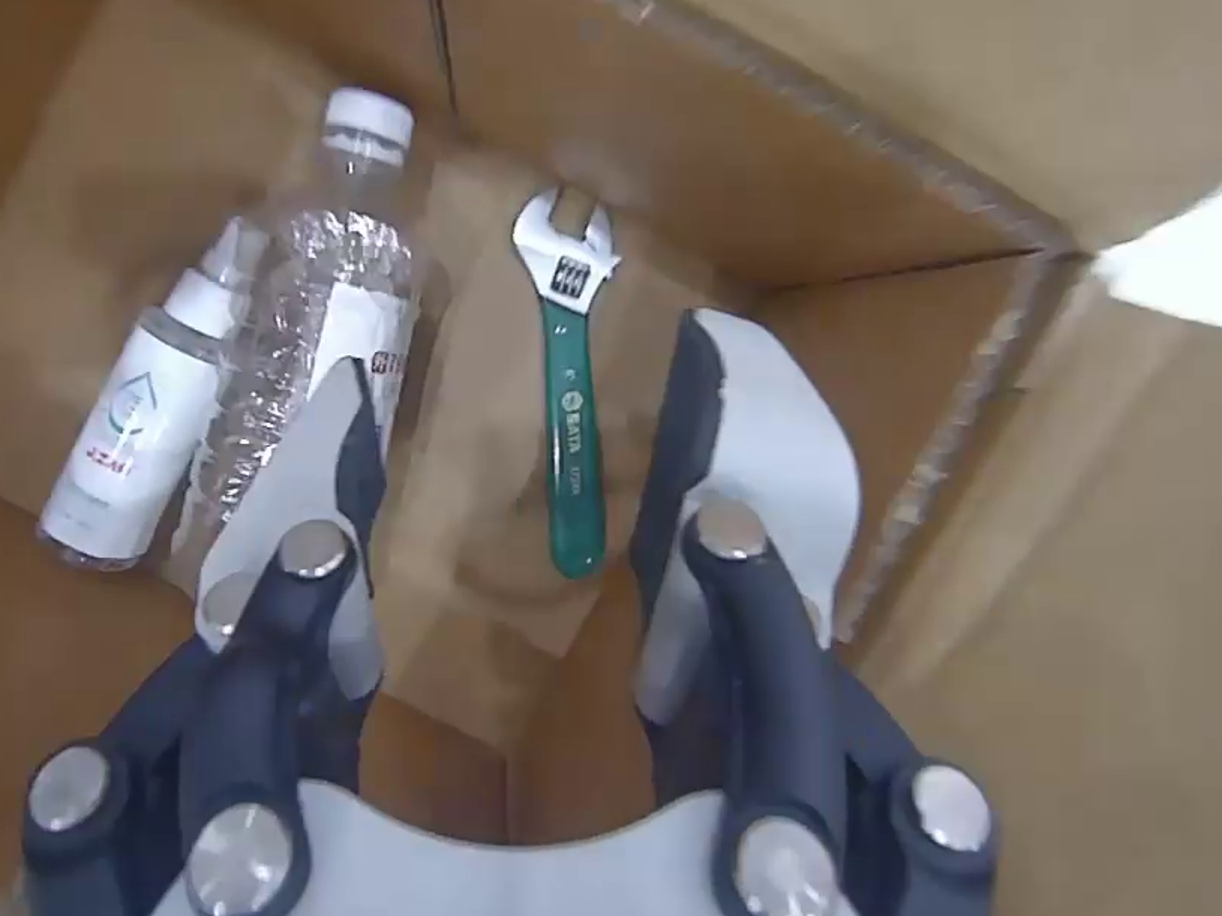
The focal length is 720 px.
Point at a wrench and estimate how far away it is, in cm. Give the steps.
Location: (567, 392)
Endpoints: (558, 187), (603, 563)
Size in the image = √((603 - 558)² + (563 - 187)²) = 379 px
True size ≈ 15.0 cm
Depth = focal length · true size / size in the image = 720 · 15.0 / 379 = 28.5 cm
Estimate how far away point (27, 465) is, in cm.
28.0
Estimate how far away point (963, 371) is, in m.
0.149
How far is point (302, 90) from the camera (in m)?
0.275
